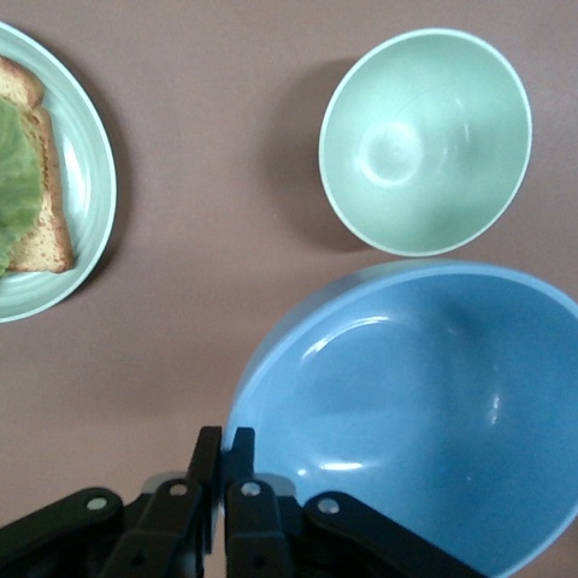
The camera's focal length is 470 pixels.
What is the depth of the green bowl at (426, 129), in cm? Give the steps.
True size ≈ 13.5 cm
Edges: (319, 142), (530, 142)
Size in the image = 530 − 319 = 211 px
Distance = focal length × true size / size in the image = 470 × 13.5 / 211 = 30.1 cm
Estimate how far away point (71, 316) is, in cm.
35.9
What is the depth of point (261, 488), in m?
0.119
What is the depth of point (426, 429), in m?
0.201
